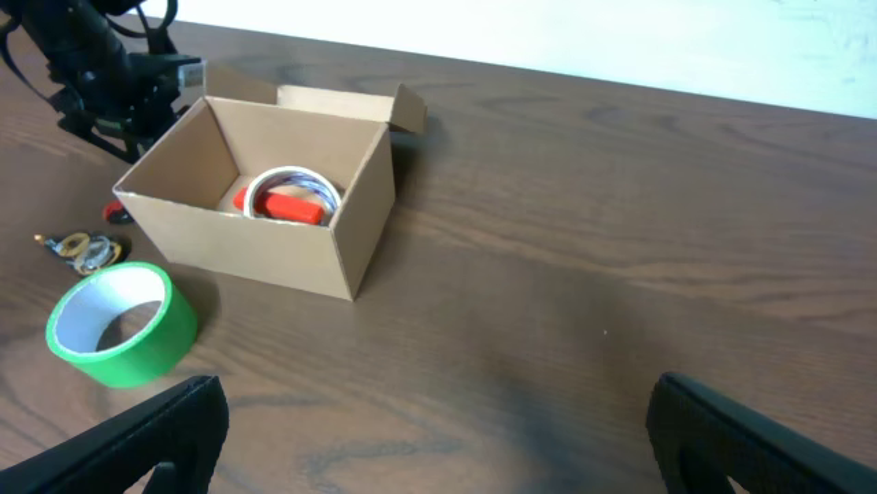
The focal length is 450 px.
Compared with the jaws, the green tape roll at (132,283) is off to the left.
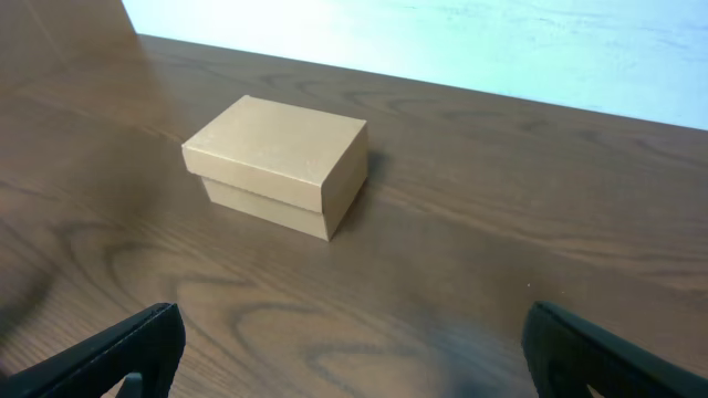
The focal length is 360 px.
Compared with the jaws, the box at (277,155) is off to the left.
